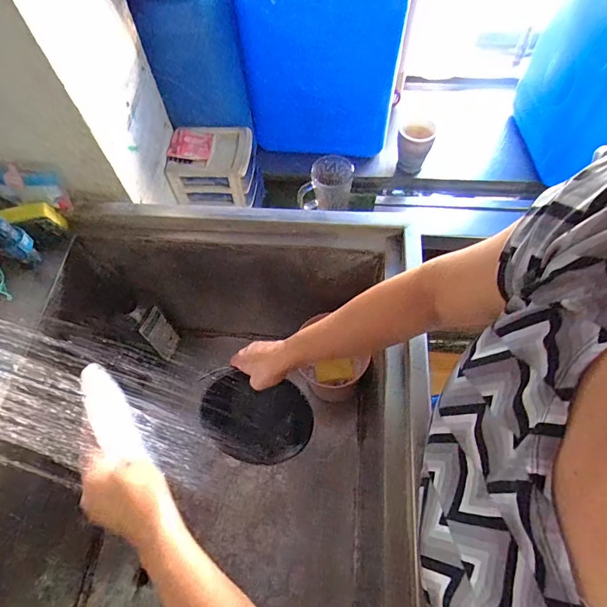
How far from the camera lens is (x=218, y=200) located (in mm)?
939

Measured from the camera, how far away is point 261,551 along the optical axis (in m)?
0.825

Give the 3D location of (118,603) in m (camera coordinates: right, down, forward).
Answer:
(-0.360, 0.583, 0.799)

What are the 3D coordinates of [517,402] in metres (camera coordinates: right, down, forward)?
(0.143, 0.066, 0.275)

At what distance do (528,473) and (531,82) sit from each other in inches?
44.03

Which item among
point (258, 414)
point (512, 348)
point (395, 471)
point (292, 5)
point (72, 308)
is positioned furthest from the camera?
point (72, 308)

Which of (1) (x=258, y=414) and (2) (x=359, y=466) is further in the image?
(2) (x=359, y=466)

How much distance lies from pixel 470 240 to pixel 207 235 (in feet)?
2.012

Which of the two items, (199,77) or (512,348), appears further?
(199,77)

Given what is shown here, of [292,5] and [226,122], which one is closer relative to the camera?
[292,5]

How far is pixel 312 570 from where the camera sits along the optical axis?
0.823 m

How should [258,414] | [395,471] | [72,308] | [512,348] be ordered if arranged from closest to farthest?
[512,348] < [395,471] < [258,414] < [72,308]

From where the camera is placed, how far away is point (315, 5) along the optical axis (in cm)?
80.1

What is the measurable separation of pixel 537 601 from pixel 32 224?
756 mm

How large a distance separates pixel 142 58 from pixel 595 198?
2.552ft

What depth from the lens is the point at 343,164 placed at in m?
0.911

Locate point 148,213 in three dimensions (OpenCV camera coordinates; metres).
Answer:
(-0.258, -0.150, 0.683)

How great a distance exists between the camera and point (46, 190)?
0.656 meters

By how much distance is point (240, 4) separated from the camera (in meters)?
0.793

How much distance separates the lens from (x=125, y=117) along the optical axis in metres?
0.689

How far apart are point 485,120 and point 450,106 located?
0.435ft

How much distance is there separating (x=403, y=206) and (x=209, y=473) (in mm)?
757

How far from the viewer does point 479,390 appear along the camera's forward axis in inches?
12.60
